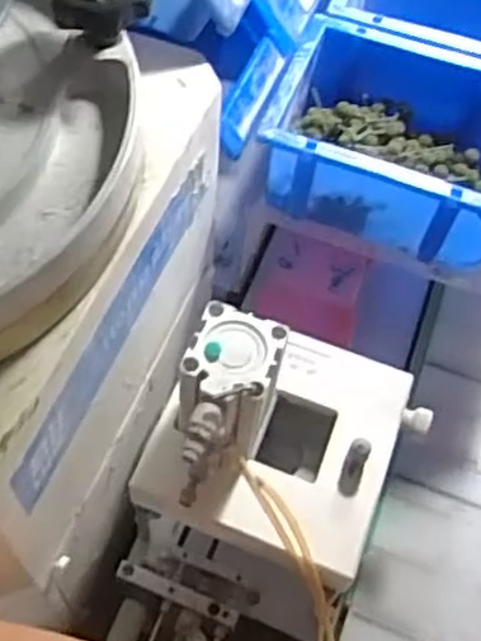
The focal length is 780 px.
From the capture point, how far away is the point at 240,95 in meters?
0.524

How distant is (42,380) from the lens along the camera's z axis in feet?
1.021

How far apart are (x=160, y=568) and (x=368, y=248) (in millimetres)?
248

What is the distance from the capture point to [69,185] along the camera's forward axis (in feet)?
1.070

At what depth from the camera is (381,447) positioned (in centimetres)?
45.4

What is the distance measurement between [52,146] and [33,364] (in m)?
0.097

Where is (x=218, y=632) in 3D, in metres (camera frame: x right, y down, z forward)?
(-0.014, 0.184, 0.478)

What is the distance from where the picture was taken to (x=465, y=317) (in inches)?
23.94

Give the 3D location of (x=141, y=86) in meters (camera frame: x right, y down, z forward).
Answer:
(-0.052, -0.121, 0.397)

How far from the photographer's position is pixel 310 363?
1.545ft

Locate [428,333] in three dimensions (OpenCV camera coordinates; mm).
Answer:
(139, 8, 601)

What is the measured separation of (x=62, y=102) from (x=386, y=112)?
10.26 inches

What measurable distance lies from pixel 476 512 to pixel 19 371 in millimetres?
349

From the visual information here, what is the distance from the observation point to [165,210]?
0.383 metres

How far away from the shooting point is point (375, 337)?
59.4 cm

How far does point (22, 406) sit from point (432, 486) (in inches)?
13.07

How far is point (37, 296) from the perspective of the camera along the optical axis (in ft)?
0.978
